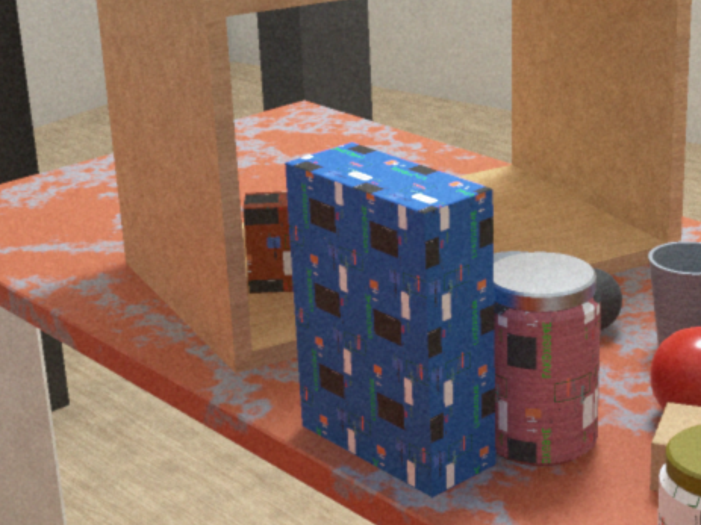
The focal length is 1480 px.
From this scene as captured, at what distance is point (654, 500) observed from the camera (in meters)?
1.053

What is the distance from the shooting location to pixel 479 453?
3.580 ft

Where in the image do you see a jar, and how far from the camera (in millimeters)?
[545,357], 1062 millimeters

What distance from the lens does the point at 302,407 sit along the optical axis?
1171mm

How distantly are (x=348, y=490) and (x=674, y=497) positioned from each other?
31.8cm

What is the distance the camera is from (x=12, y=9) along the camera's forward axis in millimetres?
2845

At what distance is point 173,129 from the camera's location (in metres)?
1.281

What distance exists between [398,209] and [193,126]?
29.1 centimetres

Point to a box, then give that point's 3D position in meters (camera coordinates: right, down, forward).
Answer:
(394,312), at (0.031, 0.035, 1.042)

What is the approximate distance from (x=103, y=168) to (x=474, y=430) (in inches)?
32.85

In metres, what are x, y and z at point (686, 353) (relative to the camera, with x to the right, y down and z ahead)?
(0.255, 0.069, 1.116)

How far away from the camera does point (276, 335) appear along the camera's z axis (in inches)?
51.11

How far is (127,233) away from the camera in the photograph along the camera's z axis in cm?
147.8

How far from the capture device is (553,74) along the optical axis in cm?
156.8

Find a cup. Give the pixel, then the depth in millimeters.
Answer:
(689, 289), 1215 millimeters

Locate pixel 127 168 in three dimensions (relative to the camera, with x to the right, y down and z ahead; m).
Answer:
(-0.212, -0.090, 1.430)
